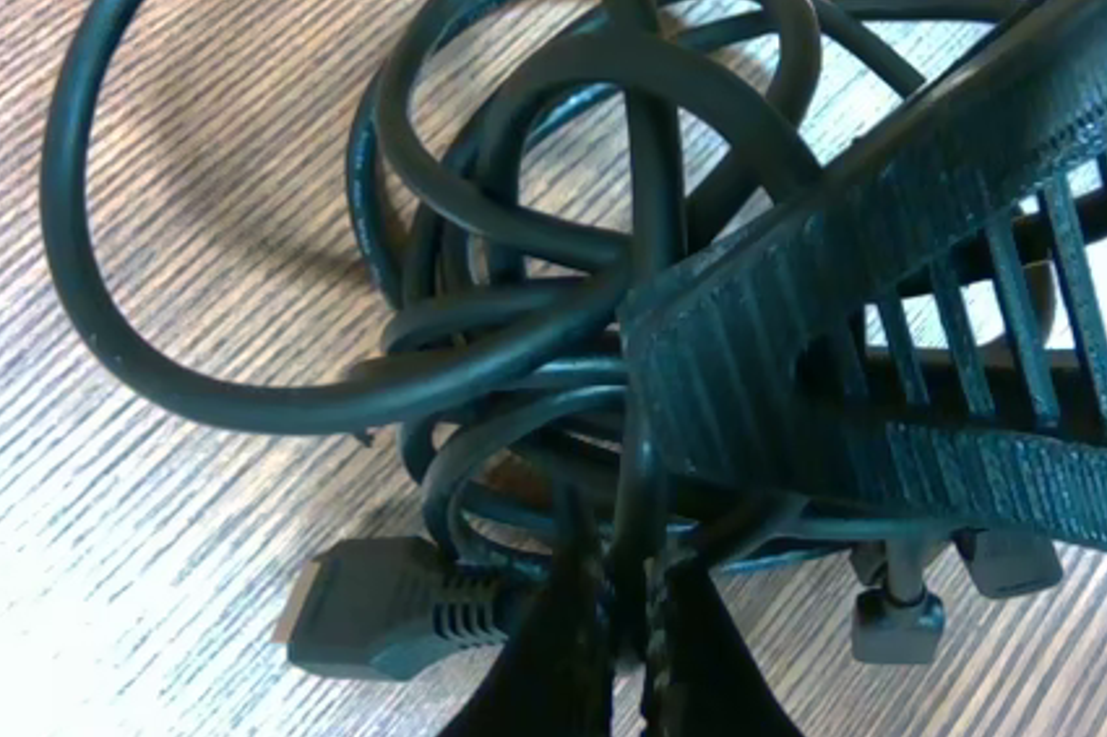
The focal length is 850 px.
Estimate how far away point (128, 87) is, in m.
0.15
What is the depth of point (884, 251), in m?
0.07
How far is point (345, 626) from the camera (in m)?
0.13
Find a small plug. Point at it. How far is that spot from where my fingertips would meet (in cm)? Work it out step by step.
Where the fingertips would meet: pixel (628, 580), depth ≈ 9.5 cm
Small plug: pixel (389, 608), depth ≈ 13.1 cm
Forward = object depth - fingertip depth = 13.1 - 9.5 = 3.6 cm
Right of the fingertips ≈ -3.8 cm
Down from the fingertips ≈ 1.7 cm
Total distance = √(forward² + right² + down²) = √(3.6² + (-3.8)² + 1.7²) = 5.5 cm
